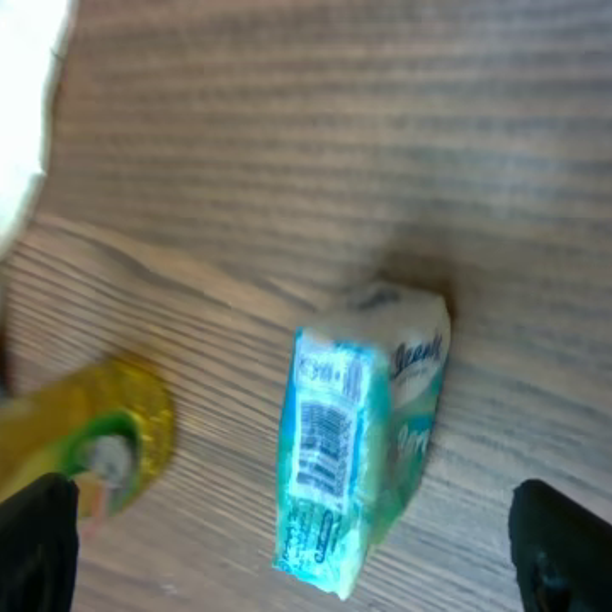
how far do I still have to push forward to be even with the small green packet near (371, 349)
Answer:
In the gripper's forward direction, the gap from the tips to the small green packet near (371, 349) measures 3.7 cm.
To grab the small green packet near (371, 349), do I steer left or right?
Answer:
To grasp the small green packet near (371, 349), the jaws have to slide right.
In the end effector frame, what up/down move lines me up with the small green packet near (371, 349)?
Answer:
Aligning the fingers with the small green packet near (371, 349), as seen in the wrist camera, takes a vertical move of 1.0 cm up.
